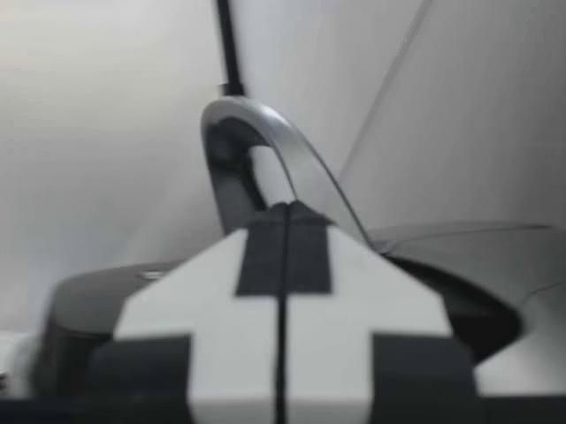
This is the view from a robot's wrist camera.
i need the depth for the spot at (545, 280)
In centimetres, please. Round it. Just the number.
23
Kindly provide the distance between the spot at (455, 18) and the spot at (365, 136). In centimetres, please. Round it. Just the number.
15
Not the pixel distance, the real one: how far is the spot at (500, 305) from the spot at (545, 280) (centimetres)? Round it. Just the number.
3
Which one's nearer, the spot at (455, 18) or the spot at (21, 190)?
spot at (455, 18)
Please report the distance between the lens and the spot at (207, 44). In centimetres, please. Round it. Just the number.
75
Is the spot at (88, 185) more distant from the camera than 41 cm? True or false?
True.
